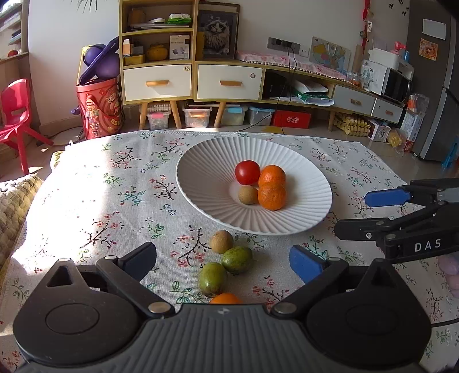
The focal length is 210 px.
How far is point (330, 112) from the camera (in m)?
1.34
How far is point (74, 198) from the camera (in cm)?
25.8
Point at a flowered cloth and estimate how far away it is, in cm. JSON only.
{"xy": [115, 183], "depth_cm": 29.3}
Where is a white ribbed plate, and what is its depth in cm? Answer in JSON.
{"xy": [201, 183], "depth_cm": 27.3}
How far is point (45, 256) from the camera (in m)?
0.18
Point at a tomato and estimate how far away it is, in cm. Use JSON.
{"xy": [247, 172], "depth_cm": 29.6}
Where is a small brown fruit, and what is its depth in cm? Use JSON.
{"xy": [248, 194], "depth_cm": 27.2}
